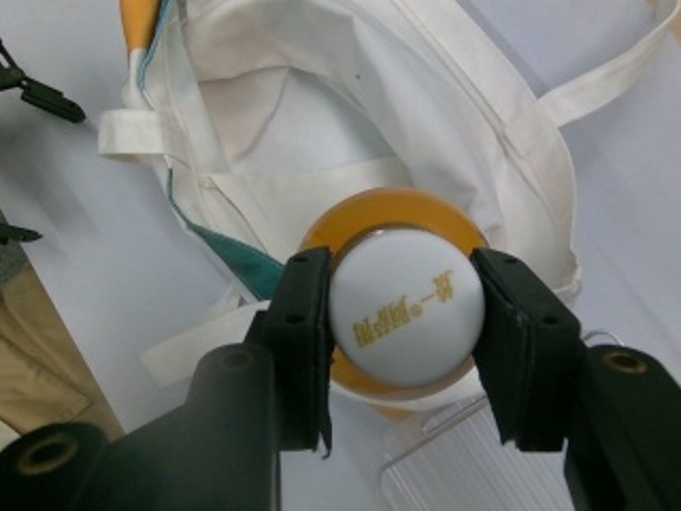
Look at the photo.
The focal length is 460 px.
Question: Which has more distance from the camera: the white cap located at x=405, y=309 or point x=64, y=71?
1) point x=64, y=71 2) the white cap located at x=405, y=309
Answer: 1)

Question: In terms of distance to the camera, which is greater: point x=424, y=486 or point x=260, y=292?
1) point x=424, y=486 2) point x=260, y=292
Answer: 1)

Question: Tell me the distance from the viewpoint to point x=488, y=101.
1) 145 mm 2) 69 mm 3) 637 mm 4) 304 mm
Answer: 4)

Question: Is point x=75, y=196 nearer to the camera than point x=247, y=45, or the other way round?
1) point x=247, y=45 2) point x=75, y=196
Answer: 1)

